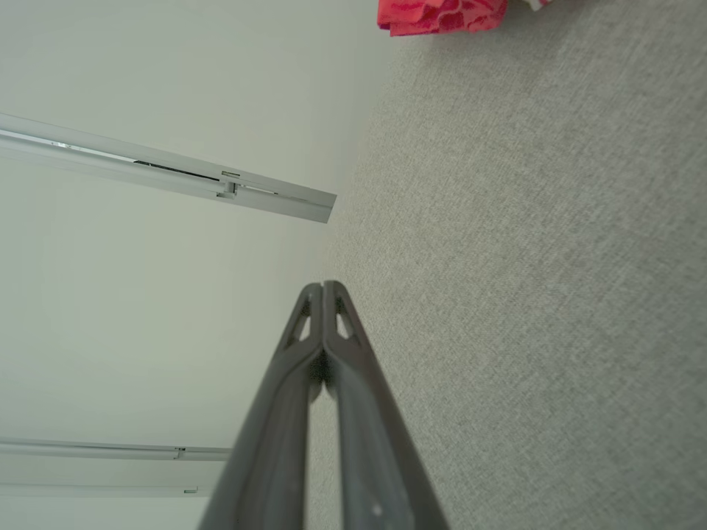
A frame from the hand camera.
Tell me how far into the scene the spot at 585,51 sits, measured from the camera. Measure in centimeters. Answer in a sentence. Along the camera's viewing axis, the spot at 585,51 is 15.5 cm out.
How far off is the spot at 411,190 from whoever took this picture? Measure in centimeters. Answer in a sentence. From the lens, the spot at 411,190 is about 25.6 cm away.
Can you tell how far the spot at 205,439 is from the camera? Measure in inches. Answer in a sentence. From the viewpoint of this photo, the spot at 205,439 is 47.0 in away.
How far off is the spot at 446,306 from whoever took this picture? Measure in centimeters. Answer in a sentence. From where the picture was taken, the spot at 446,306 is about 20.5 cm away.
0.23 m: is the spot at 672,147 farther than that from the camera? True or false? False
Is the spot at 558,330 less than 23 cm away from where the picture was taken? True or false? True
